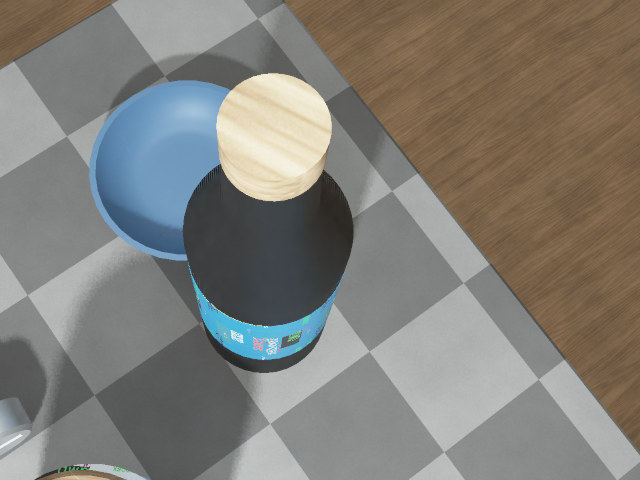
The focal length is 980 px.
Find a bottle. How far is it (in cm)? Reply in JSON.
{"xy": [268, 226], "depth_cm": 28.9}
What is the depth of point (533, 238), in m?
1.39
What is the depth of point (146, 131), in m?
0.49
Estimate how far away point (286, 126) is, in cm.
25.5
